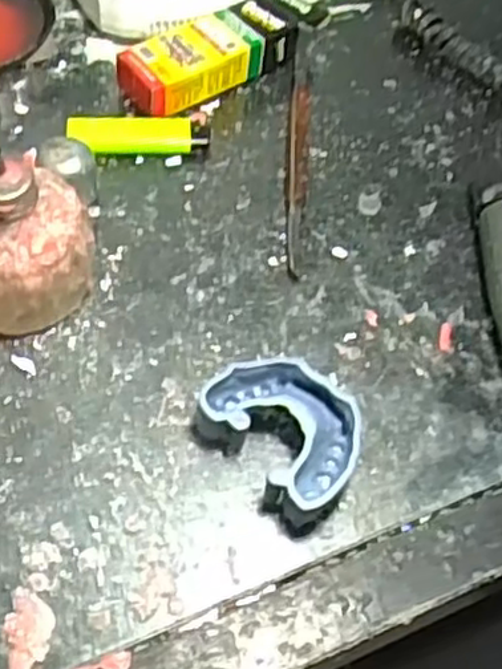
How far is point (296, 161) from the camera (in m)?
0.467
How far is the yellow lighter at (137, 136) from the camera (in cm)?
47.2
